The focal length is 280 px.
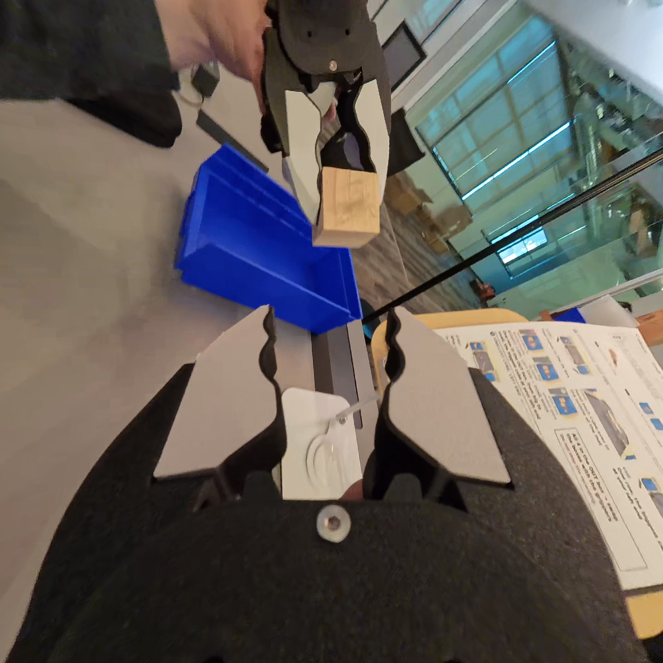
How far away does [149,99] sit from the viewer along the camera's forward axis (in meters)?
0.429

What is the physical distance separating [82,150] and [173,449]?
487 millimetres

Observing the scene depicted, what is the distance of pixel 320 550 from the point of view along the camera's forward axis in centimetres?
4.6

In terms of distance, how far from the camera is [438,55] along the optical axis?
3926mm

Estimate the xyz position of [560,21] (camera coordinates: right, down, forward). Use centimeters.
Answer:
(240.9, -325.5, 292.5)

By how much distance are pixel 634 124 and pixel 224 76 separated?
5133 mm

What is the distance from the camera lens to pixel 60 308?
27.5 centimetres

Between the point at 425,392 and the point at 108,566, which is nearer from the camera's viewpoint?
the point at 108,566

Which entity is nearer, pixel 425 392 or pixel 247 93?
pixel 425 392

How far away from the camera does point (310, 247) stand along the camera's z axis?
1.987 feet

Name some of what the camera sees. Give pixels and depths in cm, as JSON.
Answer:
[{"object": "grey table", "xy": [89, 287], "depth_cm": 30.1}, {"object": "white plate", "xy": [319, 444], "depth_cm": 42.9}, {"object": "yellow board", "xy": [448, 319], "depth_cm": 39.7}, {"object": "blue bin", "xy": [258, 251], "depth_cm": 52.9}]

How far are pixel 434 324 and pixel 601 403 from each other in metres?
0.219

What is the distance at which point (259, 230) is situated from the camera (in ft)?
1.804

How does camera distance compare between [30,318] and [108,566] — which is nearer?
[108,566]

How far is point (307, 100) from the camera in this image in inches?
8.13

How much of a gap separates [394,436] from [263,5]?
29.9 cm

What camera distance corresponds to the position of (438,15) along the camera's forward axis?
3.700 meters

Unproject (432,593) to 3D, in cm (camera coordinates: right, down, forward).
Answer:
(1.5, 3.9, 4.2)
